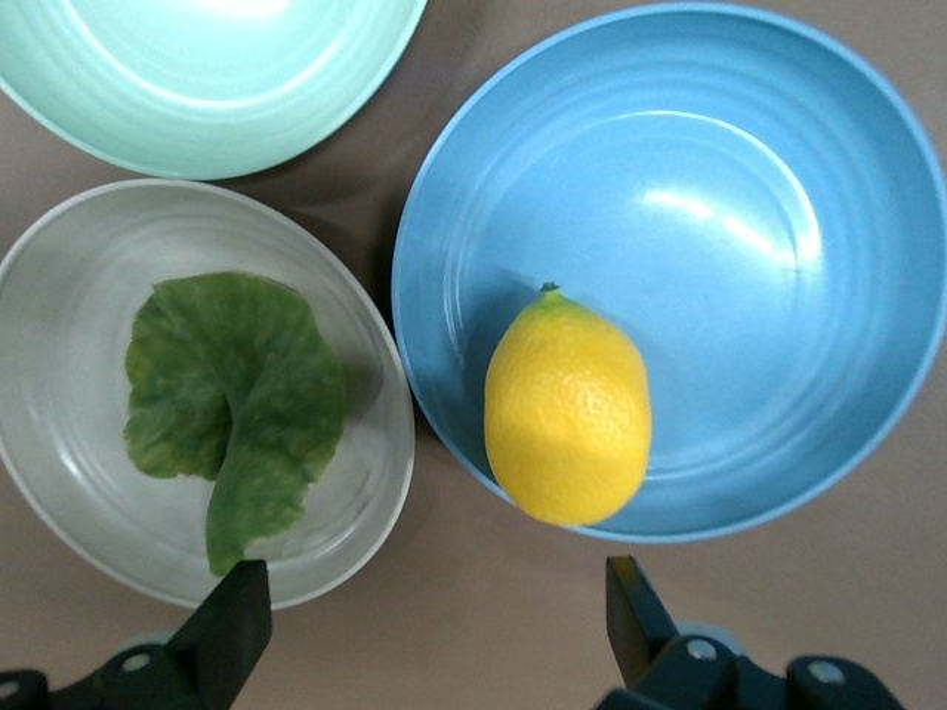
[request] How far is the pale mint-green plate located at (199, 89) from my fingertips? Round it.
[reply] 8 inches away.
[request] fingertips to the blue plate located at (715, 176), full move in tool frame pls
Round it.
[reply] Move 4 inches right, 5 inches up and 2 inches forward.
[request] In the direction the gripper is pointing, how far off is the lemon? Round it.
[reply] About 1 inch, forward only.
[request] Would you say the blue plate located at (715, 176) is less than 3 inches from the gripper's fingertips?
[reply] no
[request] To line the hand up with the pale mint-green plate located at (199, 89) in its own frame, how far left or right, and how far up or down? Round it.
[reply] Go 4 inches left and 6 inches up.
